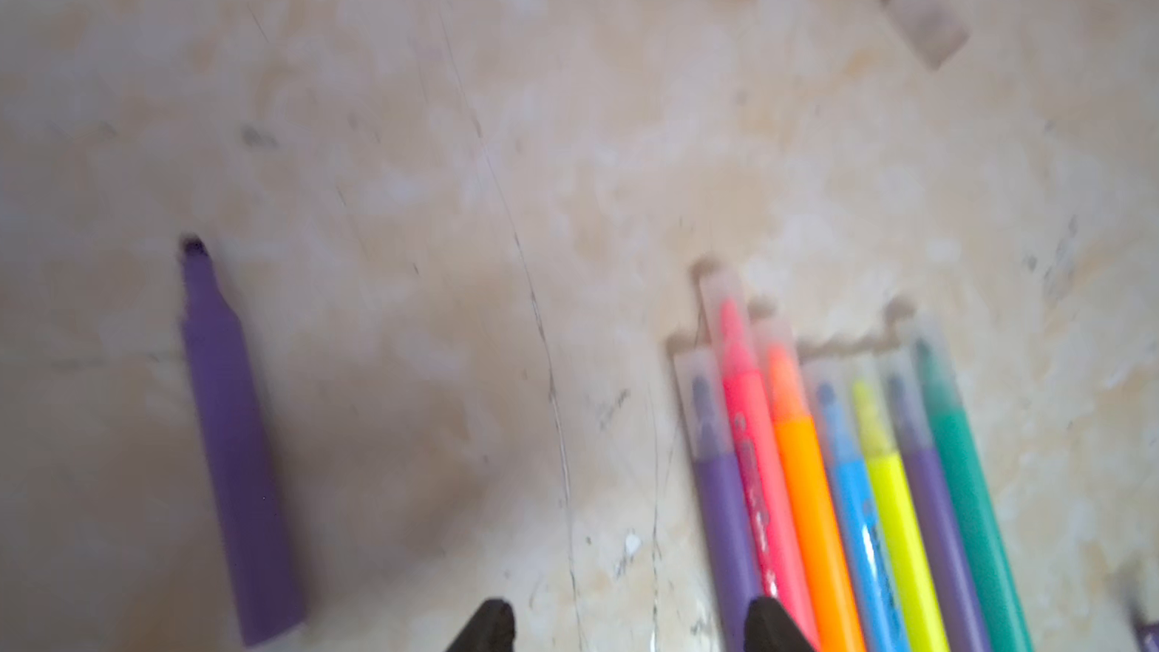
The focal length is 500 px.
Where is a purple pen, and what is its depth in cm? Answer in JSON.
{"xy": [222, 379], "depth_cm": 15.1}
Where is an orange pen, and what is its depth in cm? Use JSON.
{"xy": [798, 444], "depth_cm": 17.6}
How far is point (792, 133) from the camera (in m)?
0.207
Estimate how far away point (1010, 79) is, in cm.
22.9
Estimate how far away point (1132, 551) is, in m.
0.205
